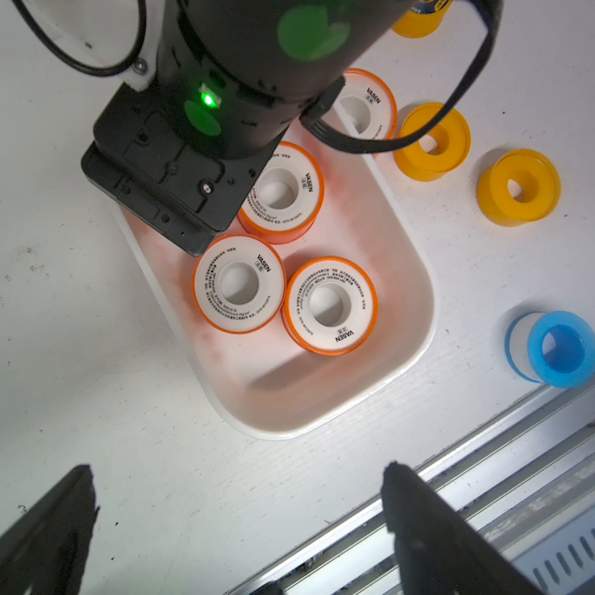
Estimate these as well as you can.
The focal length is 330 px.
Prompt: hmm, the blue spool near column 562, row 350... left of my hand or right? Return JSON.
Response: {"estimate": "right"}

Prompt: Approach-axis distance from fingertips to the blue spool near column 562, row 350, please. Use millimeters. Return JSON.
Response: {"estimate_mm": 153}

